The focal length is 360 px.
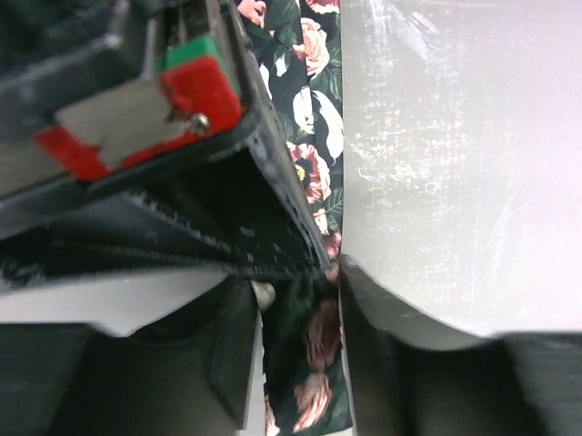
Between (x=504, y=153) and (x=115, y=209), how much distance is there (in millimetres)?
139

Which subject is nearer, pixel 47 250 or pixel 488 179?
pixel 47 250

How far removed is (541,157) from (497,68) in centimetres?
4.0

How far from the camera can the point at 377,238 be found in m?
0.15

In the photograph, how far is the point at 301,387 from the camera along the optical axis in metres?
0.13

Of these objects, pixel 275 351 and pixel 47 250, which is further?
pixel 275 351

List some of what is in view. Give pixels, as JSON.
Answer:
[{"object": "flat tie", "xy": [314, 118]}]

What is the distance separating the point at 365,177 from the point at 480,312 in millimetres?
83

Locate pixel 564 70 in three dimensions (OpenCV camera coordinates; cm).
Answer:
(10.0, -5.5, 13.1)

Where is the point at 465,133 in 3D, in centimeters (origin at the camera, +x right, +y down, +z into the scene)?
(6.6, -3.3, 13.7)

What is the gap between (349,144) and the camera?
0.14 metres

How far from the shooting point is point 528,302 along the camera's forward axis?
159mm

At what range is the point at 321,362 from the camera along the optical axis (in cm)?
13.2

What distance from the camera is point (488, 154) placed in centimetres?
14.0

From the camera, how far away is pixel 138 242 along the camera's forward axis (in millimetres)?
85

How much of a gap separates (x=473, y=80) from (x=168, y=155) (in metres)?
0.13

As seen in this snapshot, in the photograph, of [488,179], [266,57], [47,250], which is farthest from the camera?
[488,179]

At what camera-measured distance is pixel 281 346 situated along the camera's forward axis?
12.9 centimetres
